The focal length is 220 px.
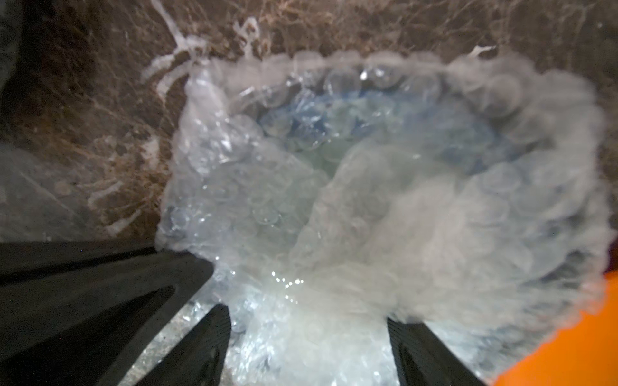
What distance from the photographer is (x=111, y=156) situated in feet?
0.352

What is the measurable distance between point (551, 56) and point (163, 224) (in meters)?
0.175

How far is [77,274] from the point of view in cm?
6.5

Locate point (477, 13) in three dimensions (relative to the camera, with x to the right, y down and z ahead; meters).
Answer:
(0.070, -0.069, 0.089)

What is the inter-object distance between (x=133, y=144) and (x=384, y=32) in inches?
4.95

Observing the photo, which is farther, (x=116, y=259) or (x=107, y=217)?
(x=107, y=217)

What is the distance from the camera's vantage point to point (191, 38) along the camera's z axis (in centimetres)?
9.5

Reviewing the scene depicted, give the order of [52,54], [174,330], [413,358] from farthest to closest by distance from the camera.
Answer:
1. [174,330]
2. [52,54]
3. [413,358]

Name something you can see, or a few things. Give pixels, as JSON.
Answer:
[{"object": "orange plate", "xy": [568, 350]}]

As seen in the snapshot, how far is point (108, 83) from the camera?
0.327 feet

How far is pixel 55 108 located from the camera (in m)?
0.103

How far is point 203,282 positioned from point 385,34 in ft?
0.422

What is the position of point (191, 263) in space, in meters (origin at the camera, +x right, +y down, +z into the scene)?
(-0.048, 0.028, 0.089)

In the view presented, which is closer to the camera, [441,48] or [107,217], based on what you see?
[441,48]

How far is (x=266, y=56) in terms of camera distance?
95 millimetres

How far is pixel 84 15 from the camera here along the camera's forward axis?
0.094 m

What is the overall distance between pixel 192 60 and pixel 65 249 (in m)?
0.083

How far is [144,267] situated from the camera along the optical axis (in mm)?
75
